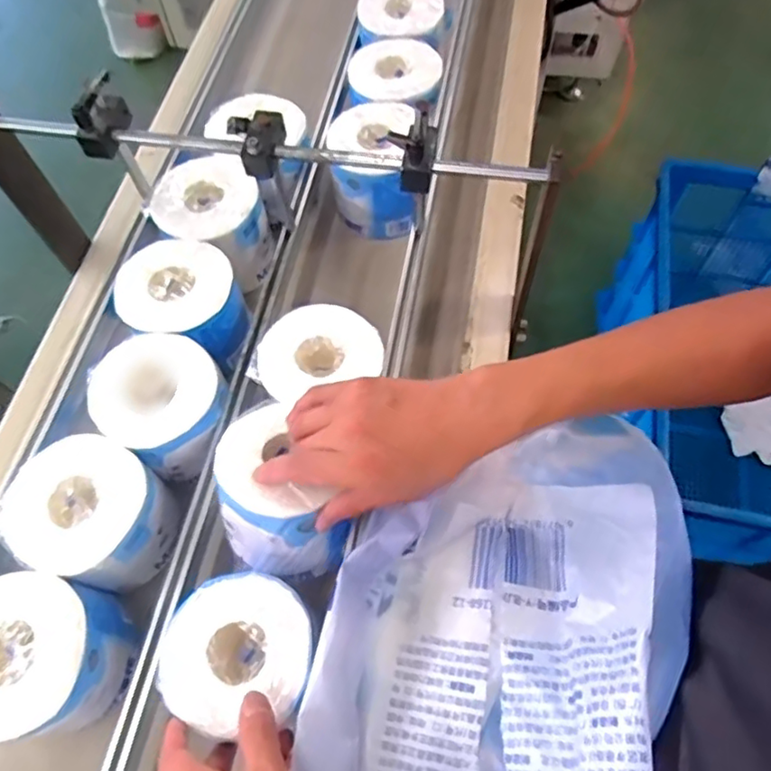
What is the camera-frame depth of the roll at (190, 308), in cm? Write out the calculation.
Edge pixels: (121, 266), (247, 331)
Actual size parallel to the image plane ≈ 14.6 cm
Size in the image = √((247 − 121)² + (331 − 266)²) = 142 px
Focal length ≈ 610 px
Depth = focal length × actual size ÷ size in the image = 610 × 14.6 ÷ 142 = 62.7 cm
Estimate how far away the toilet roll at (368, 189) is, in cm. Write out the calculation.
Edge pixels: (371, 103), (371, 239)
Actual size parallel to the image plane ≈ 16.2 cm
Size in the image = 239 − 103 = 136 px
Depth = focal length × actual size ÷ size in the image = 610 × 16.2 ÷ 136 = 72.7 cm
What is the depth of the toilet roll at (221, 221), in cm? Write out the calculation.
Edge pixels: (163, 174), (273, 256)
Actual size parallel to the image plane ≈ 15.1 cm
Size in the image = √((273 − 163)² + (256 − 174)²) = 137 px
Depth = focal length × actual size ÷ size in the image = 610 × 15.1 ÷ 137 = 67.2 cm
